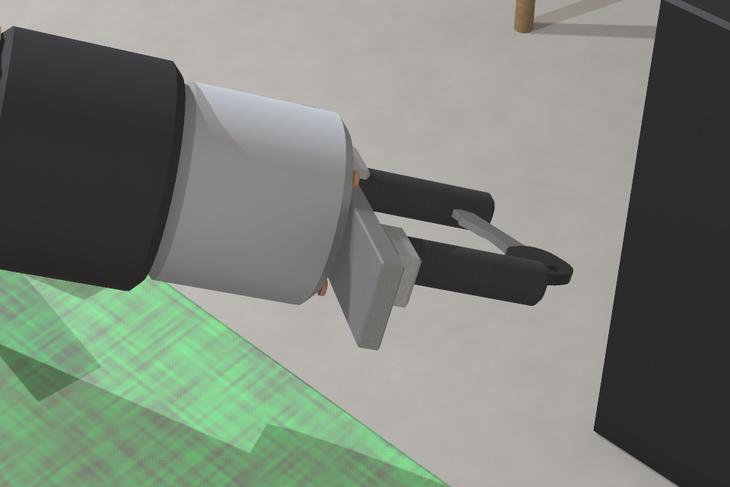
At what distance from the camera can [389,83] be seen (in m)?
2.076

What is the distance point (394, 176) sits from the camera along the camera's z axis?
1.446ft

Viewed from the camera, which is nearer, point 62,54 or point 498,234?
point 62,54

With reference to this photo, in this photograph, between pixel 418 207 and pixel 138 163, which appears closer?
pixel 138 163

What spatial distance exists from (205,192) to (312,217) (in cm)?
2.9

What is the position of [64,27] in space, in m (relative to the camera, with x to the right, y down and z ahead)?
(-0.448, -0.321, 2.179)

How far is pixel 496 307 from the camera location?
5.780 ft

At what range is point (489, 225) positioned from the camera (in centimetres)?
43.9

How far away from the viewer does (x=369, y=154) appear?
1967mm

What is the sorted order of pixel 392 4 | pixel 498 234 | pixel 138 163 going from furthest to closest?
pixel 392 4 > pixel 498 234 > pixel 138 163

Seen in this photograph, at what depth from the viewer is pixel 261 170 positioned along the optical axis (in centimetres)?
38.0

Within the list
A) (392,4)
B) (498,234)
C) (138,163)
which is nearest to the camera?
(138,163)

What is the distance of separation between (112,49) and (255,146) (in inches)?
1.82

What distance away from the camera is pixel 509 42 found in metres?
2.142

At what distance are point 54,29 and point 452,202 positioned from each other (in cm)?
182.6

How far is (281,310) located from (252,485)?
48.21 inches

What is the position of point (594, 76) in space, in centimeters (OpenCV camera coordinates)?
(32.6, -23.7, 208.2)

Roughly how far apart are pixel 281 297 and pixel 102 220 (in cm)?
5.8

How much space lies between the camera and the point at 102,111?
0.366 metres

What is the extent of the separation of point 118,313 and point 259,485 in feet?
0.351

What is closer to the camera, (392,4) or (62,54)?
(62,54)

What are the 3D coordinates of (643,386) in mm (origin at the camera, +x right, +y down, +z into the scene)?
(289, 148, 1516)

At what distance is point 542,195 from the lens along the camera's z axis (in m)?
1.904
